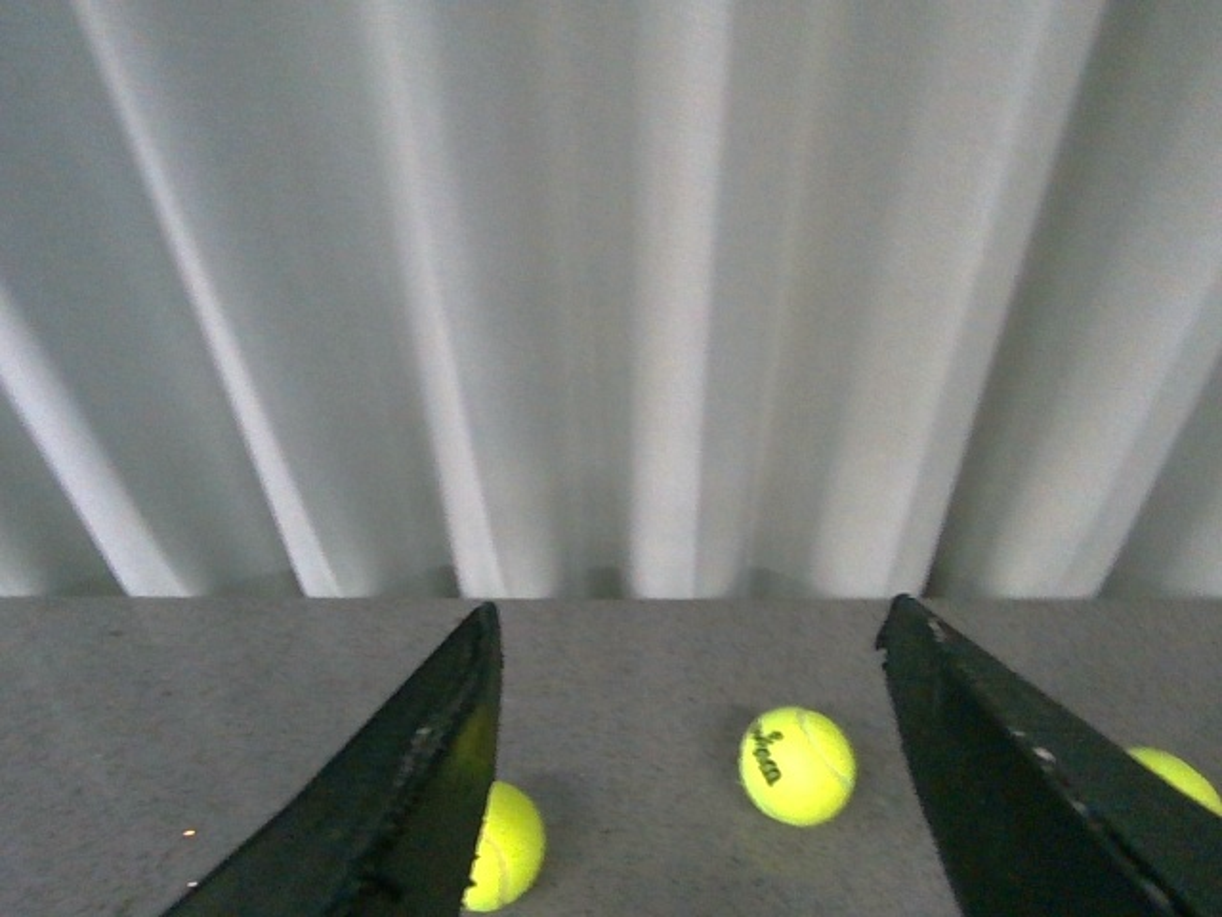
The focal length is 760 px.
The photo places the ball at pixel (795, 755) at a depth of 45.4 centimetres.
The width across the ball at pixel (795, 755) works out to 6.9 centimetres.
